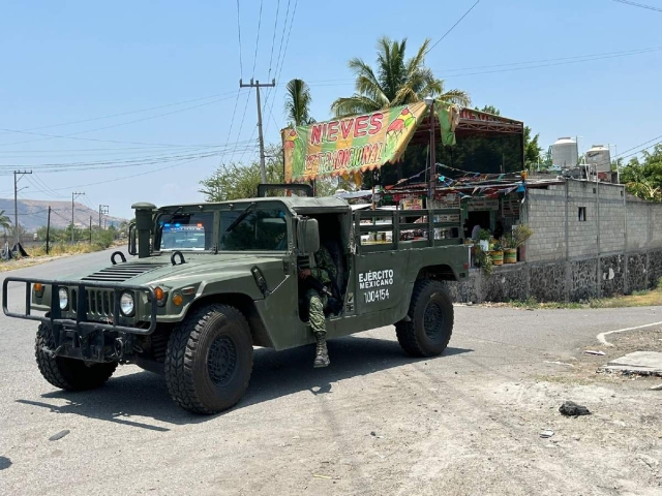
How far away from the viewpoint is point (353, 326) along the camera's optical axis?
294 inches

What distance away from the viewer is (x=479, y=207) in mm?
19453

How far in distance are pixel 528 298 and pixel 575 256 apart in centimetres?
380

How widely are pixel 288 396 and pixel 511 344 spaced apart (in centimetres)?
428

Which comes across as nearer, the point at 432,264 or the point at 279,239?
the point at 279,239

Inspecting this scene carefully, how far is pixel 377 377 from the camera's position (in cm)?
735

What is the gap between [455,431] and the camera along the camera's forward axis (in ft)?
17.3

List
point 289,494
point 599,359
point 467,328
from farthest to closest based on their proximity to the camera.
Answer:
point 467,328, point 599,359, point 289,494

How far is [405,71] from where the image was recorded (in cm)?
3059

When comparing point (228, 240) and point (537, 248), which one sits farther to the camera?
point (537, 248)

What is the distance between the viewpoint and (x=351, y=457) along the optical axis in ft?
15.7

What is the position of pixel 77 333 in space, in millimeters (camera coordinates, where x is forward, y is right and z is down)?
(5906, -2222, 747)

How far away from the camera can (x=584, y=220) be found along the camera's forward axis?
21.3m

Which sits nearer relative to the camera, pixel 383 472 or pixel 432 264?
pixel 383 472

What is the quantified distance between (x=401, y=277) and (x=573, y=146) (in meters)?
17.7

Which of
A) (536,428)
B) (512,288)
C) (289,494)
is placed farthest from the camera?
(512,288)

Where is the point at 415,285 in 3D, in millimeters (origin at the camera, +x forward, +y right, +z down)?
(8602, 1074, 481)

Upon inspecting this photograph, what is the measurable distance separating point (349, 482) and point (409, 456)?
617 mm

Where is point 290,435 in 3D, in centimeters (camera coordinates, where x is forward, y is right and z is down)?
(532, -32, 148)

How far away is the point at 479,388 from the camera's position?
22.1 ft

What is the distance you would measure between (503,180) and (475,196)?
1.08 metres

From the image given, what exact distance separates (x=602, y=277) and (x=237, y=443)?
20.1 meters

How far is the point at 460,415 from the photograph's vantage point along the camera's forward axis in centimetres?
571
